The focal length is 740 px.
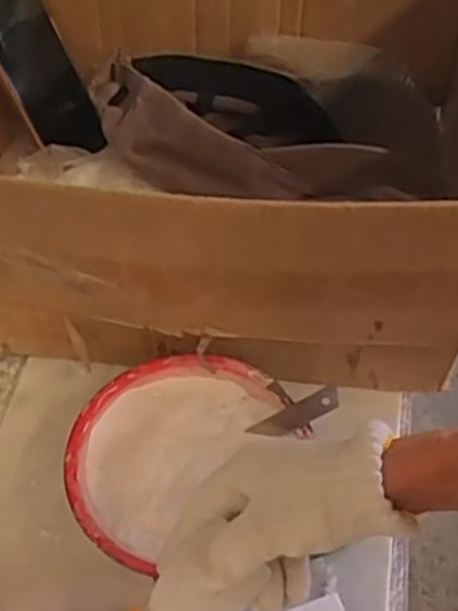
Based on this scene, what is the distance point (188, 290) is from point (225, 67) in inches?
11.25

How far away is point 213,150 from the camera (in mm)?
598

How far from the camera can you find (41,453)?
57.3 cm

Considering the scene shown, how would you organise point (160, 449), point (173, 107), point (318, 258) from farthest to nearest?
point (173, 107)
point (160, 449)
point (318, 258)

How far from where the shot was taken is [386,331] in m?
0.532

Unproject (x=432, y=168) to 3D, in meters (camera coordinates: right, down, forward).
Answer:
(0.161, -0.107, 0.610)

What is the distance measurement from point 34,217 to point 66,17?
0.315 m

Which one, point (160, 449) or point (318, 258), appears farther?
point (160, 449)

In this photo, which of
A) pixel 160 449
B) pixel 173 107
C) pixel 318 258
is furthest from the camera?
pixel 173 107

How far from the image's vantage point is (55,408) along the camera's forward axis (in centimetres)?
59.5

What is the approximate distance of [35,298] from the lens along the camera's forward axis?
54.9 centimetres

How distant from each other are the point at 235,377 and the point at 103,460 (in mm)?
116

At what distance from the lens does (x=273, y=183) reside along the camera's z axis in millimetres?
608

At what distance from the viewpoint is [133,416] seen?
0.537 meters

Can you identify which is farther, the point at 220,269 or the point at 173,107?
the point at 173,107

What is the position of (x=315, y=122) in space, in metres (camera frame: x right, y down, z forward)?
(0.077, -0.164, 0.696)

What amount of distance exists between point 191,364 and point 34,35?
0.405 m

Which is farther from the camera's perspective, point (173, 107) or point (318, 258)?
point (173, 107)

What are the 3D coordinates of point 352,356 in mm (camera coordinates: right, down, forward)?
(92, 39, 561)

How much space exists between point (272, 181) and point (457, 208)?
0.655 feet

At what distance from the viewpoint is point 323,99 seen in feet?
2.225

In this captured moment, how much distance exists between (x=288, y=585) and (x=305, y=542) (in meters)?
0.049

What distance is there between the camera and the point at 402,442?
0.384 m
